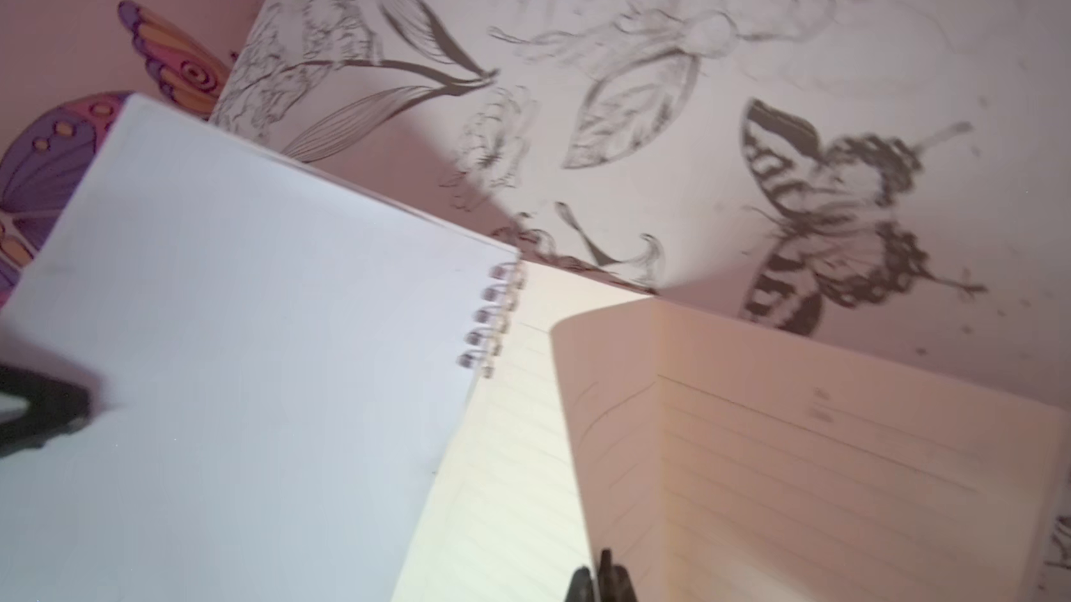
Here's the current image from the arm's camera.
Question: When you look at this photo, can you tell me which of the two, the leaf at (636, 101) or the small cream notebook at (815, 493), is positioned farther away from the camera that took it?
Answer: The leaf.

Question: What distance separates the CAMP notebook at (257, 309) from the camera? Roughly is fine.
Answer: 0.18 meters.

